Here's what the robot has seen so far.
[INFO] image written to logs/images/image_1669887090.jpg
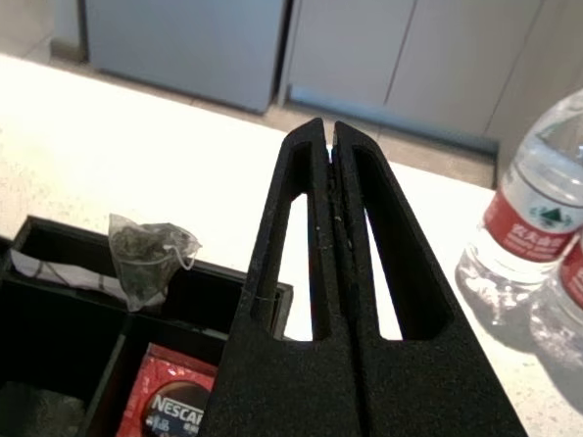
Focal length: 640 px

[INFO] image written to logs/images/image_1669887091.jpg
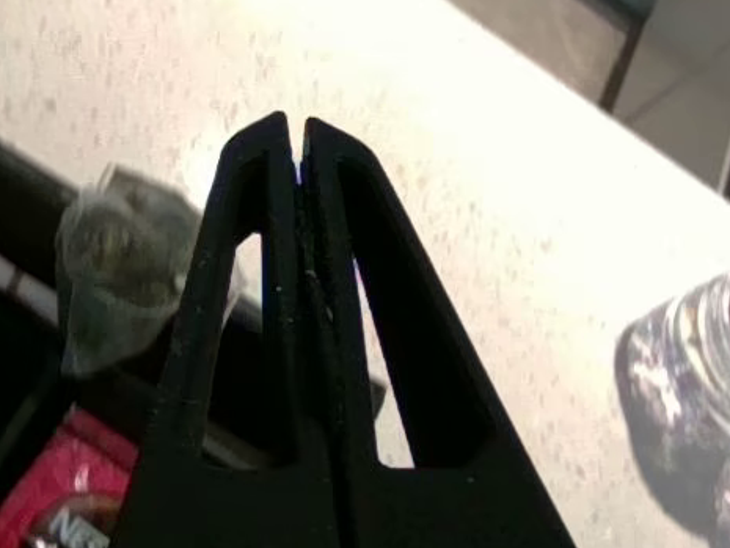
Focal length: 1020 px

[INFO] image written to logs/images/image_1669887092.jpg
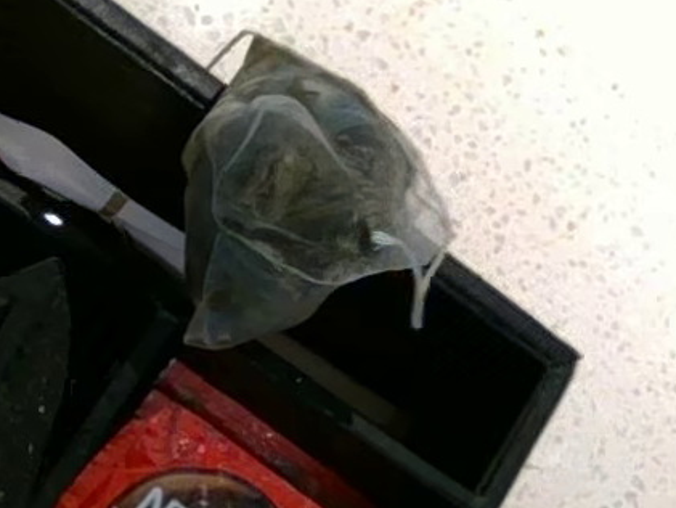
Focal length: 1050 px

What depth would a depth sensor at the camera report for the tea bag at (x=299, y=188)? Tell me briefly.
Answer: About 17.0 cm.
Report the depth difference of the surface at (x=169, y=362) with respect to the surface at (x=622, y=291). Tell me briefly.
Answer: -12.8 cm.
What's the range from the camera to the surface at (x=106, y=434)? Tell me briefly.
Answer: 22.0 cm or so.
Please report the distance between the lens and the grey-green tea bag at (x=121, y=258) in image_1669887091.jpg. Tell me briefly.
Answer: 24.1 cm from the camera.
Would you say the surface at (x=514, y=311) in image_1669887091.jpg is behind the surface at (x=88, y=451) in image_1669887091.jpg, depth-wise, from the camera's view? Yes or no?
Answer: Yes.
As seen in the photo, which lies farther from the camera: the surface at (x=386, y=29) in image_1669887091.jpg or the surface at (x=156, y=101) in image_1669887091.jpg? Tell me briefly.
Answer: That would be the surface at (x=386, y=29) in image_1669887091.jpg.
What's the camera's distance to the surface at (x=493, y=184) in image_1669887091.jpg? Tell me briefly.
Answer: 45.0 cm from the camera.
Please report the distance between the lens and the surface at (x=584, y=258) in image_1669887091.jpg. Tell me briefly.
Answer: It's about 45.4 cm away.
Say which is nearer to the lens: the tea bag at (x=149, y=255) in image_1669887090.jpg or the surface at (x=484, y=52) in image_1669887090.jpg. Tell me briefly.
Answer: The tea bag at (x=149, y=255) in image_1669887090.jpg is nearer.
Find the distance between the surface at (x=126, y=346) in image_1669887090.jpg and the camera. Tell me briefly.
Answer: Around 34.4 cm.
